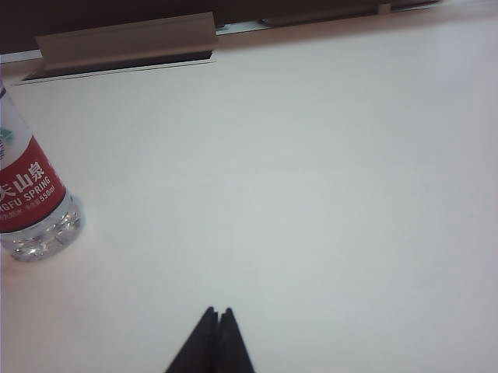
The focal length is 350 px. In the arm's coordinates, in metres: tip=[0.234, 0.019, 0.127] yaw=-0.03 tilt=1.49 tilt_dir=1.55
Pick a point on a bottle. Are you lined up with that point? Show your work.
Bottle: pixel (31, 203)
Where the gripper would land if lowered straight down: below the image
Offset right in the image ≈ -0.165 m
Offset up in the image ≈ 0.144 m
Image right, in the arm's axes = (cos(yaw), sin(yaw)) = (cos(-0.03), sin(-0.03)) = (1.000, -0.030)
Image up, in the arm's axes = (-sin(yaw), cos(yaw)) = (0.030, 1.000)
Move = offset right · image right + offset up · image up = -0.165 · (1.000, -0.030) + 0.144 · (0.030, 1.000) = (-0.161, 0.149) m
Target = tip + move = (0.234, 0.019) + (-0.161, 0.149) = (0.073, 0.168) m
Distance to move = √((-0.161)² + 0.149²) = 0.219 m
Lined up (within 0.02 m)? 0.219 ≥ 0.02, so no
